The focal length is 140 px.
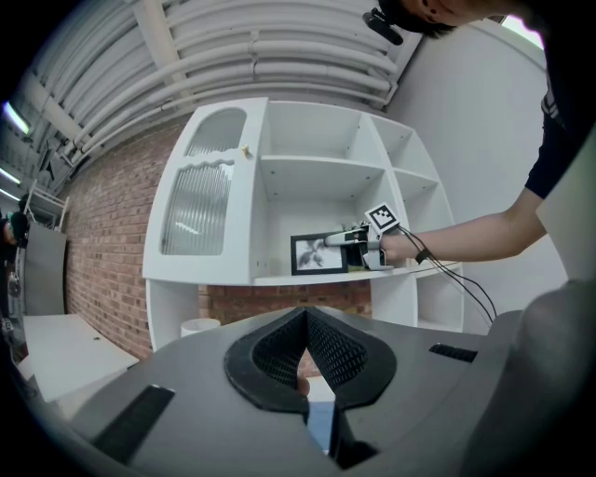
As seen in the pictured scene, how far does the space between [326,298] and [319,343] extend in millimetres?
536

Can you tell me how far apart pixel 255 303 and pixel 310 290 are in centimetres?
23.7

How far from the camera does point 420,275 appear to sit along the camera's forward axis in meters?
0.315

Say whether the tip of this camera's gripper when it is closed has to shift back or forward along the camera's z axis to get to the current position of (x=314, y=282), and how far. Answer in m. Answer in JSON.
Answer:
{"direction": "forward", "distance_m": 0.180}

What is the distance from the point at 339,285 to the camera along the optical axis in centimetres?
59.2

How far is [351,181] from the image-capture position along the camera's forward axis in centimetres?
45.3

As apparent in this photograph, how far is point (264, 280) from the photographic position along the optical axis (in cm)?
28.3

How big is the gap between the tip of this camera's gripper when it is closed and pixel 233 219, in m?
0.249

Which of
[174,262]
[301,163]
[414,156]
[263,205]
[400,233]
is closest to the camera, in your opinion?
[174,262]

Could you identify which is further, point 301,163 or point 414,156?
point 414,156

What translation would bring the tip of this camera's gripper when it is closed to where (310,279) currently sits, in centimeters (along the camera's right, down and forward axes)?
(1.2, 3.6, 18.2)

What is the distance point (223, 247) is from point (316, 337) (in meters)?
0.254

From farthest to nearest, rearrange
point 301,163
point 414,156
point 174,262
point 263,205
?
point 414,156
point 263,205
point 301,163
point 174,262

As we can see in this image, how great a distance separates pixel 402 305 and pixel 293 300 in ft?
1.314

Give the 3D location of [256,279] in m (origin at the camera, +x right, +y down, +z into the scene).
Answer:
(-0.094, 0.086, 0.281)

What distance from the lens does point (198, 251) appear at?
10.55 inches

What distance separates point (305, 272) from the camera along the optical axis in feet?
1.217

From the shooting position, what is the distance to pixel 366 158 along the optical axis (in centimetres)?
48.4

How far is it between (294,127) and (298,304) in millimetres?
767

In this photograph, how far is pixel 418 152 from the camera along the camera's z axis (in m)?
0.482

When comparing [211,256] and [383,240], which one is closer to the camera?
[211,256]

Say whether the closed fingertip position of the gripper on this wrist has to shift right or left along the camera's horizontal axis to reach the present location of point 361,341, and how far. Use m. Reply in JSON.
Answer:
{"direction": "right", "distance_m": 0.020}

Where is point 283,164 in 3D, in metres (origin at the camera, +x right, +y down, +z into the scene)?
(-0.050, -0.208, 0.369)

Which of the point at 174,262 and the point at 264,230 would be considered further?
the point at 264,230

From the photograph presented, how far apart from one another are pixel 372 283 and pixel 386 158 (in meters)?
0.457

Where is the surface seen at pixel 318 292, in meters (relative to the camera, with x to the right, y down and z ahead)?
(0.076, 0.232, 0.576)

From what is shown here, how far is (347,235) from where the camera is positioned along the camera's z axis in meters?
0.349
